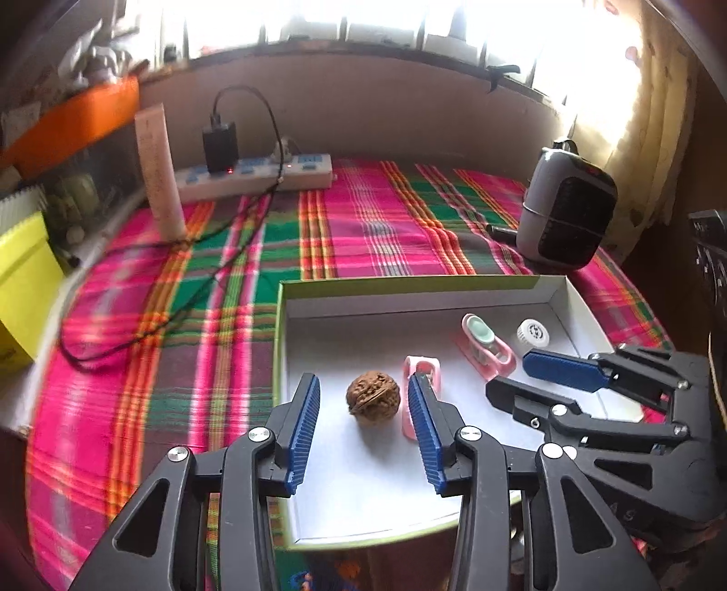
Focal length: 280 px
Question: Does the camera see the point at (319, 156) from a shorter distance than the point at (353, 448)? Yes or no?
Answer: No.

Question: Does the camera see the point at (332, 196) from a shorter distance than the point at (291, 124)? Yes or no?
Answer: Yes.

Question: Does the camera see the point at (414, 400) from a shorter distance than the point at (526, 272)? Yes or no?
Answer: Yes.

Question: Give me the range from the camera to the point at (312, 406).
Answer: 10 centimetres.

